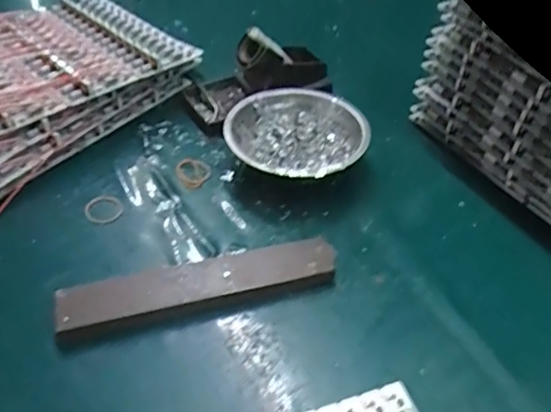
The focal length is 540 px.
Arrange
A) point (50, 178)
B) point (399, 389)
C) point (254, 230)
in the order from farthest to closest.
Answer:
point (50, 178)
point (254, 230)
point (399, 389)

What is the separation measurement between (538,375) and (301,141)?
0.282m

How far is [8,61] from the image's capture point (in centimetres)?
51.1

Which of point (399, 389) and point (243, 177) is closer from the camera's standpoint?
point (399, 389)

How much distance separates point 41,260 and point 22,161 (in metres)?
0.110

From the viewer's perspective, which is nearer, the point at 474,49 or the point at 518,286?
the point at 518,286

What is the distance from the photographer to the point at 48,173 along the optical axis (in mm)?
503

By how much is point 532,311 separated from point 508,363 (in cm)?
5.3

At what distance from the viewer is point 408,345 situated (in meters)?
0.380

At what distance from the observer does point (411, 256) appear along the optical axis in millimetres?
436

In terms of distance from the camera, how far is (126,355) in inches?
14.76

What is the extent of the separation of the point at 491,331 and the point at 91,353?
0.283 m

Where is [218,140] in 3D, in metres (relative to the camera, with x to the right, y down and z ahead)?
(-0.056, -0.065, 0.537)

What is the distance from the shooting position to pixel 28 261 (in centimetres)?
41.9

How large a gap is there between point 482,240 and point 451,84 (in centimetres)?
15.3

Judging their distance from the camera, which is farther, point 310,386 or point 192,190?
point 192,190

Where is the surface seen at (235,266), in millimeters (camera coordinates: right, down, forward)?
(-30, 45, 406)

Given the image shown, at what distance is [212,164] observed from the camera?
1.679 feet

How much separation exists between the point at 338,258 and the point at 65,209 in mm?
235

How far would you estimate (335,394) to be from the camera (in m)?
0.351

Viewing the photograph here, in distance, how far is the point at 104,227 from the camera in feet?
1.494

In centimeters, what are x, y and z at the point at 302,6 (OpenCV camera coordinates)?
(3.9, -29.0, 78.6)

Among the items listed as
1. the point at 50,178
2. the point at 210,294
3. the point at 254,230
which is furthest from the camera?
the point at 50,178
